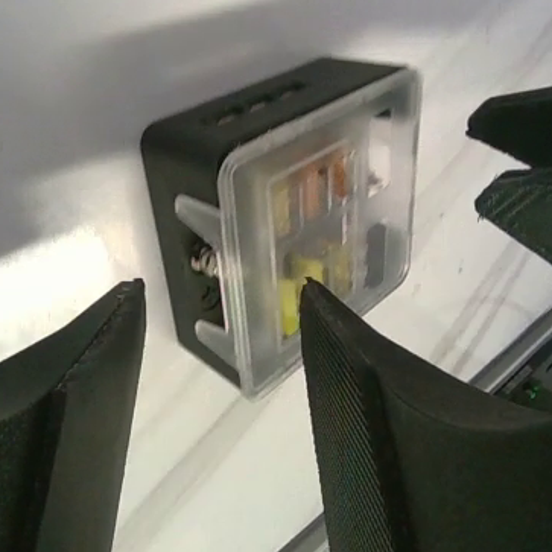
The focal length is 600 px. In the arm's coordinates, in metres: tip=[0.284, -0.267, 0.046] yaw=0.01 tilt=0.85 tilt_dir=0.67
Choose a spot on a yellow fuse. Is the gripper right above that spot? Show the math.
Yellow fuse: pixel (288, 288)
Going straight down, the gripper lands at: (113, 237)
Gap right in the picture ≈ 0.037 m
Gap up in the picture ≈ -0.014 m
Picture right, in the arm's axes = (cos(yaw), sin(yaw)) = (cos(0.01), sin(0.01)) = (1.000, 0.010)
Picture up, in the arm's axes = (-sin(yaw), cos(yaw)) = (-0.010, 1.000)
Move = gap right × picture right + gap up × picture up = 0.037 × (1.000, 0.010) + (-0.014) × (-0.010, 1.000) = (0.037, -0.014) m
New position = tip + move = (0.284, -0.267) + (0.037, -0.014) = (0.321, -0.281) m
Length of the move = √(0.037² + (-0.014)²) = 0.040 m
Lined up (within 0.02 m)? 0.040 ≥ 0.02, so no
